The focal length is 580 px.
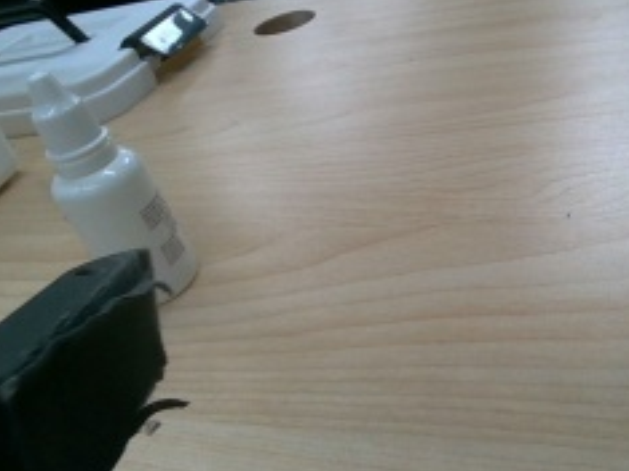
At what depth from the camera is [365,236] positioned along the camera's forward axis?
21.9 centimetres

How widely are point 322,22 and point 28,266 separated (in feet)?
0.911

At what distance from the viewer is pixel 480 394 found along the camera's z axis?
0.151m

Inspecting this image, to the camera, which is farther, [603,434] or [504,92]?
[504,92]

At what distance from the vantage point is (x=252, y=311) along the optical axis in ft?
0.674

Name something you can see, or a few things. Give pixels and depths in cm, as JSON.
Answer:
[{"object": "bottle", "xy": [111, 194], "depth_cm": 19.9}]

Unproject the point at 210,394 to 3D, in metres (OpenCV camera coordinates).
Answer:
(-0.031, 0.049, 0.181)

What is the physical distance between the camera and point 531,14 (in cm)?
34.7

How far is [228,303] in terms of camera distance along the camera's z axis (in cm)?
21.3

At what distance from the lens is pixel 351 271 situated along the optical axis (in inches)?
8.11

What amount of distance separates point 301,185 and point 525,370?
14.0 centimetres

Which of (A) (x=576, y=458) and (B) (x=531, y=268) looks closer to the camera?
(A) (x=576, y=458)

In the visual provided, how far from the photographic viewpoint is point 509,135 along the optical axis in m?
0.246

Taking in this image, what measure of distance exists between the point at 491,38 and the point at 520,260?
197mm

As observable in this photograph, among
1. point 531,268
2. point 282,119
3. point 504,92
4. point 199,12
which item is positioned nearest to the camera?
point 531,268

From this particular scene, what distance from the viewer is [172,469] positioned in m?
0.164

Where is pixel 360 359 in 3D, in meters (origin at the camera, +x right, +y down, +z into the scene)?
(0.014, 0.037, 0.173)

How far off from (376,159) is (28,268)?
0.537 ft
